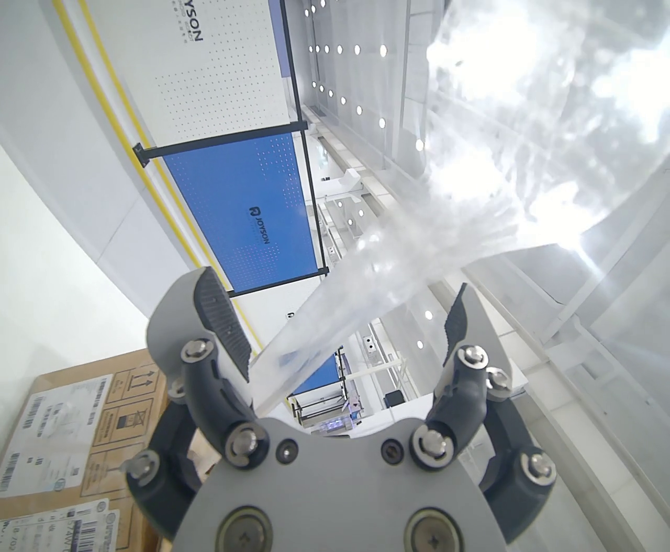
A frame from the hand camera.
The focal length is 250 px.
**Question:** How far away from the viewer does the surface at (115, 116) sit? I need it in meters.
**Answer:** Roughly 1.48 metres from the viewpoint.

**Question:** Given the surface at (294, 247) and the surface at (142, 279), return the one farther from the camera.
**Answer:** The surface at (294, 247) is more distant.

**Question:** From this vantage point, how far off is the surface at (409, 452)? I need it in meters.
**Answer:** Roughly 0.06 metres from the viewpoint.

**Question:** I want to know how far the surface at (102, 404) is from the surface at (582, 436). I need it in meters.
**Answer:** That's roughly 7.09 metres.

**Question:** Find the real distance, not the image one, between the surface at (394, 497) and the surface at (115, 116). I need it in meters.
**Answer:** Just about 2.30 metres.

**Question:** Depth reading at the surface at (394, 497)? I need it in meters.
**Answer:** Estimated at 0.05 metres.

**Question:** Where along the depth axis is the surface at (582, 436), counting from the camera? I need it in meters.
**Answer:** Maybe 4.37 metres.

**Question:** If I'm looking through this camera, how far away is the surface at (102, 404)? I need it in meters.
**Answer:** That's 0.22 metres.

